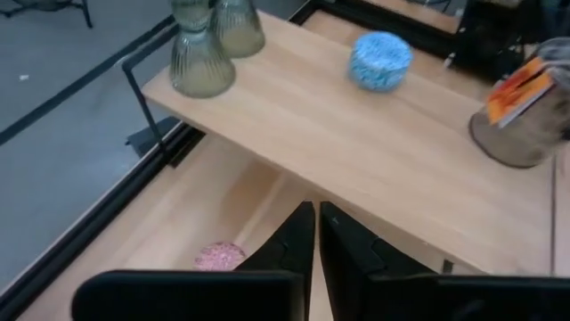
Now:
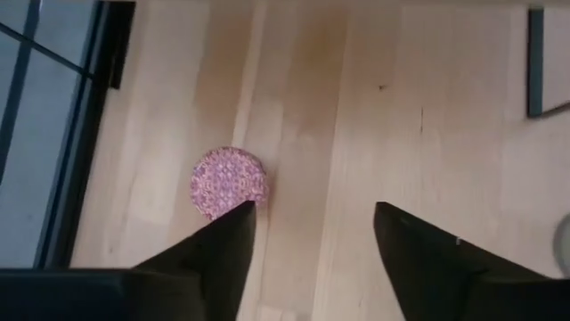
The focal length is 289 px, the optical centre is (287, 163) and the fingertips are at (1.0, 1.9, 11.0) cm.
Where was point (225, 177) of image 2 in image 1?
[222, 265]
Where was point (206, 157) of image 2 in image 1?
[216, 244]
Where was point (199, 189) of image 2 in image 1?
[201, 265]
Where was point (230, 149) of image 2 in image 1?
[234, 246]
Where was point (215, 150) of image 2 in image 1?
[224, 243]
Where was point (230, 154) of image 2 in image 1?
[233, 250]
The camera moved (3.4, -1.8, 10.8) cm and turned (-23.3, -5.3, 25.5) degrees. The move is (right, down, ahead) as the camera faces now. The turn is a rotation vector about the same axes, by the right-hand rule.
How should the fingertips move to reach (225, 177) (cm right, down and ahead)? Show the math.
Match in image 1: (222, 265)
Lens distortion: small
With the camera's turn undone = (222, 265) rotated by (23.3, 5.3, -25.5) degrees = (274, 157)
Parallax in x = 274 - 225 = 49 px
Pixels from centre = 274 - 287 = -13 px
Depth = (focal length · move right - pixels from centre · move ahead) / parallax = (289 · 3.4 - (-13) · 10.8) / 49 = (982.6 - (-140.4)) / 49 = 1123 / 49 = 22.9 cm
Right of the camera = (x - centre x) · depth / focal length = (225 - 287) · 22.9 / 289 = -4.9 cm
Down from the camera = (y - centre y) · depth / focal length = (177 - 163) · 22.9 / 289 = 1.1 cm
Offset = (right, down, depth) - fingertips = (-4.9, 1.1, 22.9) - (1.0, 1.9, 11.0) = (-5.9, -0.8, 11.9) cm
Between the fingers? no
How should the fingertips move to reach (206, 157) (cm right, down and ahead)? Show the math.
Match in image 1: (216, 244)
Lens distortion: small
With the camera's turn undone = (216, 244) rotated by (23.3, 5.3, -25.5) degrees = (260, 143)
Parallax in x = 260 - 206 = 54 px
Pixels from centre = 260 - 287 = -27 px
Depth = (focal length · move right - pixels from centre · move ahead) / parallax = (289 · 3.4 - (-27) · 10.8) / 54 = (982.6 - (-291.6)) / 54 = 1274.2 / 54 = 23.6 cm
Right of the camera = (x - centre x) · depth / focal length = (206 - 287) · 23.6 / 289 = -6.6 cm
Down from the camera = (y - centre y) · depth / focal length = (157 - 163) · 23.6 / 289 = -0.5 cm
Offset = (right, down, depth) - fingertips = (-6.6, -0.5, 23.6) - (1.0, 1.9, 11.0) = (-7.6, -2.4, 12.6) cm
Between the fingers? no
